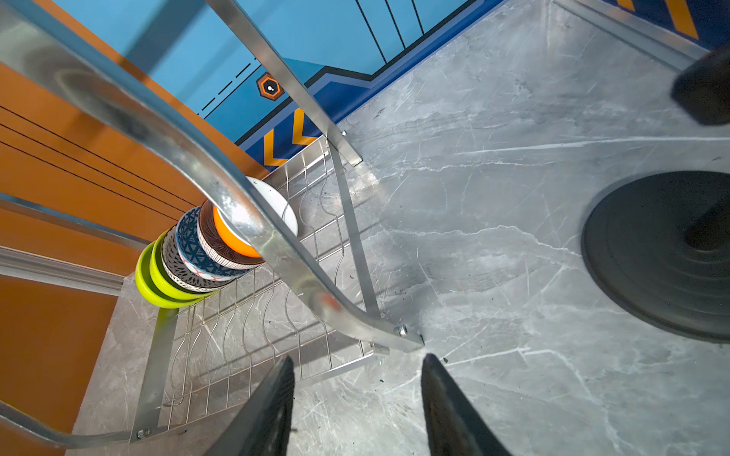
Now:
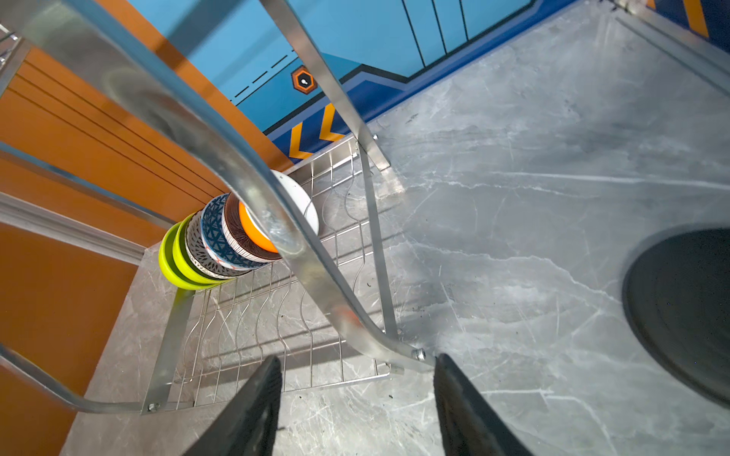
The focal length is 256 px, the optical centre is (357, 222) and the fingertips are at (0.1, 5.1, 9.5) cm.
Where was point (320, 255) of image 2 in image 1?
[288, 238]
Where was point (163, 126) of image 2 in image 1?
[116, 117]
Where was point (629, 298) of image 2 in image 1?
[587, 250]
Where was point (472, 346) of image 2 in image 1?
[453, 318]
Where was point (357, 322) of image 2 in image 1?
[337, 306]
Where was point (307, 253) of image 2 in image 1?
[272, 234]
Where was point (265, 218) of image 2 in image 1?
[226, 204]
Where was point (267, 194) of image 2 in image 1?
[225, 178]
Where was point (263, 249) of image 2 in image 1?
[244, 255]
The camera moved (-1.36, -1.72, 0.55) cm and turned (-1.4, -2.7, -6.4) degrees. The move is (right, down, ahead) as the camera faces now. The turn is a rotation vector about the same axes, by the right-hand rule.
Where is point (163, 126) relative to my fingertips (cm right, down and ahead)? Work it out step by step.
In image 1: (116, 117)
Lens distortion: small
Corrected for the turn = (116, 117) rotated by (1.4, 2.7, 6.4) degrees = (148, 89)
Parallax in y = 89 - 126 = -37 px
Pixels from centre = 89 - 222 = -133 px
Depth = (focal length * move down - pixels from centre * move ahead) / parallax = (256 * (-1.72) - (-133) * 0.55) / (-37) = (-440.32 - (-73.15)) / (-37) = -367.17 / (-37) = 9.9 cm
Right of the camera ≈ -7.5 cm
Down from the camera ≈ -3.5 cm
From the fingertips = (right, down, depth) - fingertips = (-7.5, -3.5, 9.9) - (0.1, 5.1, 9.5) = (-7.6, -8.6, 0.4) cm
If I closed now, would that point be between the fingertips? no
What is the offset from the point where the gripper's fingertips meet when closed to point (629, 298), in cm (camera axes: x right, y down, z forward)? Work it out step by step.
In image 1: (587, 250)
Lens distortion: small, but non-square pixels can throw off triangulation
Depth ≈ 19.5 cm
Right of the camera ≈ 20.8 cm
Down from the camera ≈ 5.4 cm
From the fingertips = (right, down, depth) - fingertips = (20.8, 5.4, 19.5) - (0.1, 5.1, 9.5) = (20.7, 0.3, 10.0) cm
If I closed now, would that point be between the fingertips? no
